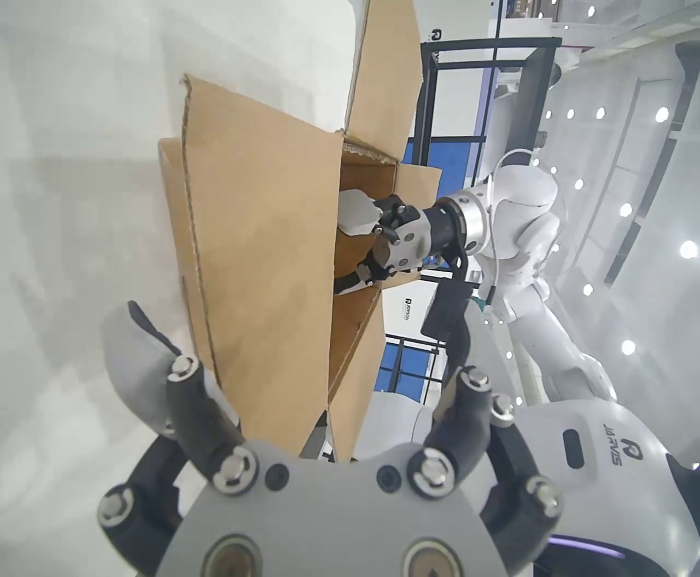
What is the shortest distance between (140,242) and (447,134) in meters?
3.10

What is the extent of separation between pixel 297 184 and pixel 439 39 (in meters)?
3.14

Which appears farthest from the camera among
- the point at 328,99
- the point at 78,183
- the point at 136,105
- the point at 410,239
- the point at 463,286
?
the point at 328,99

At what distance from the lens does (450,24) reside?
2073 millimetres

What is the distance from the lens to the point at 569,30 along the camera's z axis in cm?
300.9

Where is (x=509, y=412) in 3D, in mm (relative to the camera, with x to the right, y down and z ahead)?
(55, 37, 80)

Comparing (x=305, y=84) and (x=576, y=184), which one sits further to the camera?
(x=576, y=184)

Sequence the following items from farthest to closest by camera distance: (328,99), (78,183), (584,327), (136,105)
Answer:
(584,327) → (328,99) → (136,105) → (78,183)

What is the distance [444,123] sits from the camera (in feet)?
8.26

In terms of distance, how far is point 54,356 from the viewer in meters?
0.16

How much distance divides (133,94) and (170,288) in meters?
0.15

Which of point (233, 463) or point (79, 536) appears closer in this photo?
point (233, 463)

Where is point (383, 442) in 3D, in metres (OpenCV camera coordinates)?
(0.100, 0.308, 0.533)

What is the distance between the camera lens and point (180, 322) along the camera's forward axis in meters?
0.25

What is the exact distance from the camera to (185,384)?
7.8 cm

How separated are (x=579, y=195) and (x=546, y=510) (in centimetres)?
622.3

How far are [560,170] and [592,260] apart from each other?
1841mm

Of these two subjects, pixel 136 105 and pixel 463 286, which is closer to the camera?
pixel 136 105

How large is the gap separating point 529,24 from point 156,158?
5170mm

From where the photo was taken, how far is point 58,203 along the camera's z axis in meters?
0.15

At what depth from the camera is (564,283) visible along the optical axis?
4512mm

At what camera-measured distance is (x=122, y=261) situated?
7.51 inches

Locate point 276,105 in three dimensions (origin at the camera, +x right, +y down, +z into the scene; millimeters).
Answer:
(-77, -251, 341)
